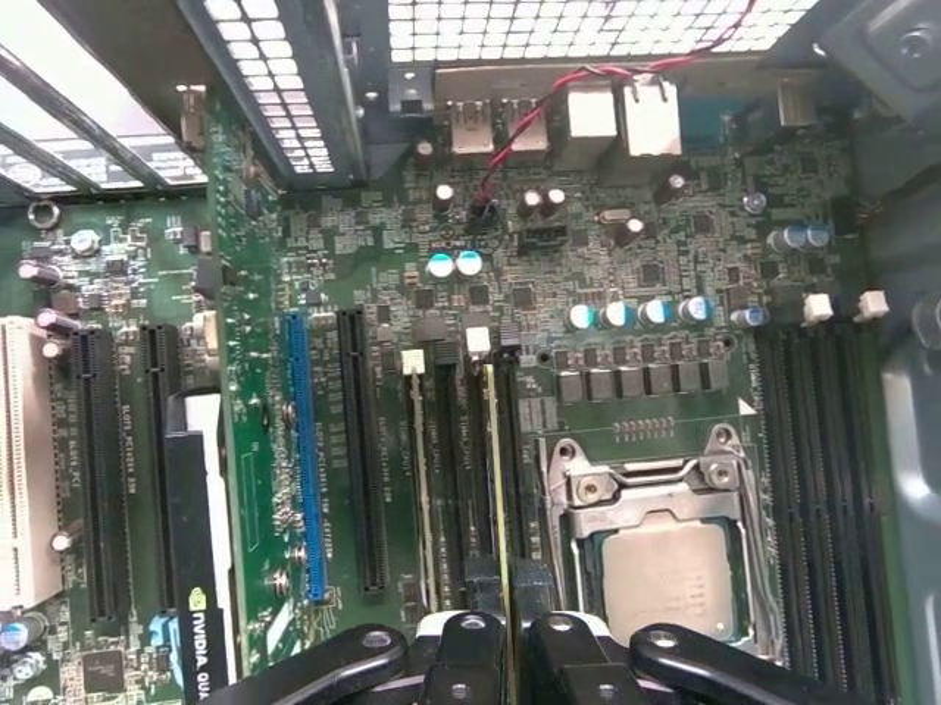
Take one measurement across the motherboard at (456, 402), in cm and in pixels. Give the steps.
True size ~ 28.5 cm
Endpoints: (39, 404), (878, 401)
Apparent size = sqrt((878 - 39)**2 + (404 - 401)**2) = 839 px
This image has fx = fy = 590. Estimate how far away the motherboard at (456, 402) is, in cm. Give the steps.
Distance from the camera = focal length * true size / apparent size = 590 * 28.5 / 839 = 20.0 cm
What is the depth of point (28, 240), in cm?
18.6
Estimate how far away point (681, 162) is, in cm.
20.7
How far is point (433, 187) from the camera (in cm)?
19.8
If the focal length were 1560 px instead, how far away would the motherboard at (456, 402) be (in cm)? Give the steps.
Distance from the camera = focal length * true size / apparent size = 1560 * 28.5 / 839 = 53.0 cm
